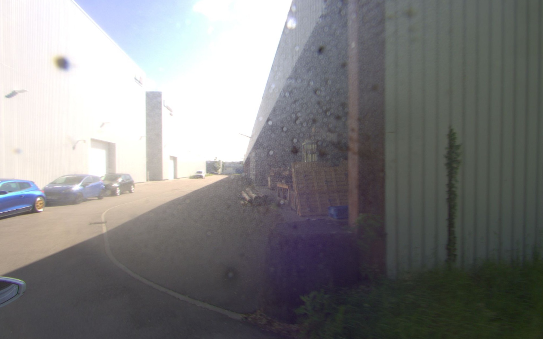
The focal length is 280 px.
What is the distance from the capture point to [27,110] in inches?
678

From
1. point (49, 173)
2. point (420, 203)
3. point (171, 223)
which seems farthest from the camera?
point (49, 173)

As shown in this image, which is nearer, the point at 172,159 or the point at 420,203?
the point at 420,203

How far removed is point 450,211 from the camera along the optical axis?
11.5 feet

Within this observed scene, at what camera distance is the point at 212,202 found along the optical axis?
13231 mm

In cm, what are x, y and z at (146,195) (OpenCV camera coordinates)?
(-890, 141, 1973)

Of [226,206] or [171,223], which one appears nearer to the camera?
[171,223]

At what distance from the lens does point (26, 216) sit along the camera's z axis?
33.7 feet

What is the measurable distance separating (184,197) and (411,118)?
586 inches

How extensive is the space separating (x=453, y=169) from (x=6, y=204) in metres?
13.2

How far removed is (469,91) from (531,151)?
3.80 feet

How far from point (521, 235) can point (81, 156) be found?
27.0 metres

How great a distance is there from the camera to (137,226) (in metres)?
8.44

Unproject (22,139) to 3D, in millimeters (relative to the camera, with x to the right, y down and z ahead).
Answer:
(-14864, -1987, 16567)

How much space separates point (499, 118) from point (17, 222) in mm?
12830

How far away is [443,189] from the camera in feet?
11.4

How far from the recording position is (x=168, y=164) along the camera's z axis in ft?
165

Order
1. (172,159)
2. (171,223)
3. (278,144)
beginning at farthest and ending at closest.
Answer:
(172,159) → (278,144) → (171,223)

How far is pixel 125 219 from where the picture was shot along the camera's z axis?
973 cm

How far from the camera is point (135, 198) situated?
17.7 m

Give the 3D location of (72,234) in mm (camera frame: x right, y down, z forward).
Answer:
(-5358, 1546, 7468)

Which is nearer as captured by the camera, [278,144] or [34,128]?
[34,128]

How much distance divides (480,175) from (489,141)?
437 millimetres
